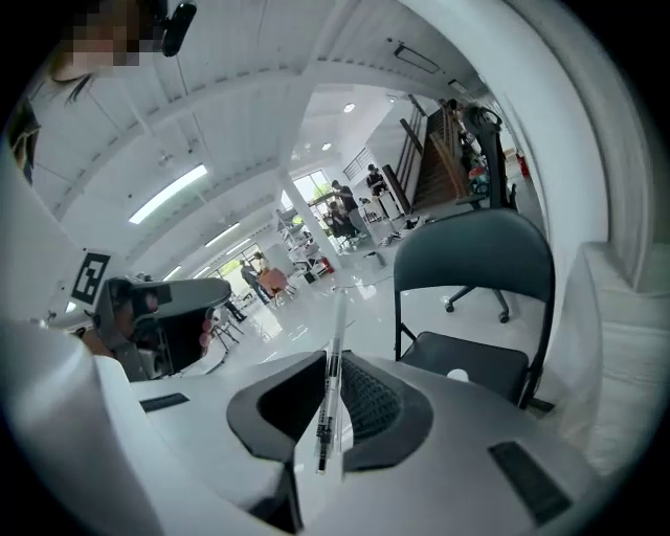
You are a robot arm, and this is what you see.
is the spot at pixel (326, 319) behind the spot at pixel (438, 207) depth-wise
no
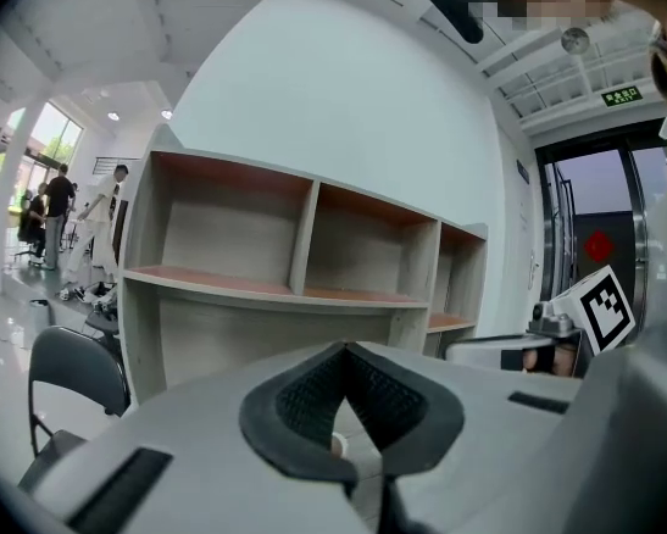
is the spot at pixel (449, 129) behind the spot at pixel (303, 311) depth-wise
yes
